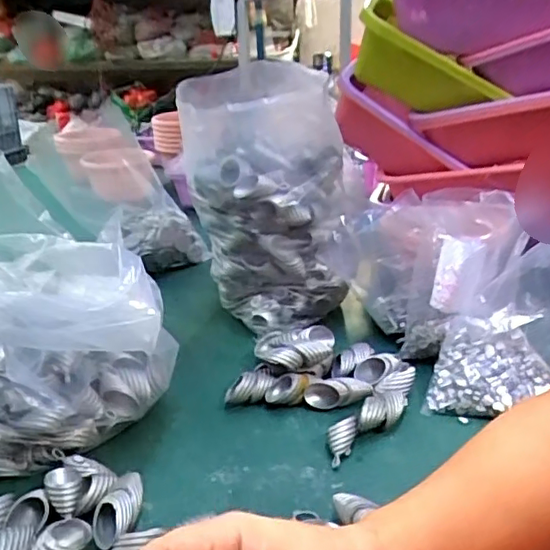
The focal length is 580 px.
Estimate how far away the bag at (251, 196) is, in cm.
65.4
